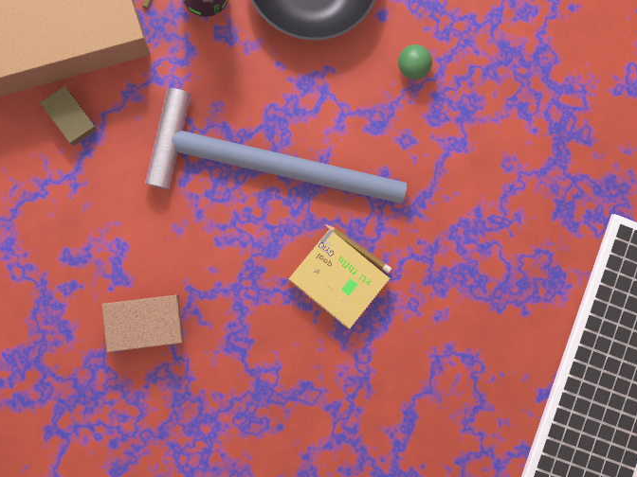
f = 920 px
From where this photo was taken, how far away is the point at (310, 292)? 1026 mm
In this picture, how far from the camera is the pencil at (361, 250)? 1054 mm
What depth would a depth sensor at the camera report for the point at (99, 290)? 1036 mm
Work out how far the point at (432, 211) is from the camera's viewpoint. 1070 mm
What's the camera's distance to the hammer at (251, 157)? 1031 mm
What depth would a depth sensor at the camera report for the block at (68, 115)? 1021 mm
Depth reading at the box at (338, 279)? 1029 mm
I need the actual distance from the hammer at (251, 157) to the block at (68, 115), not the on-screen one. 204 mm
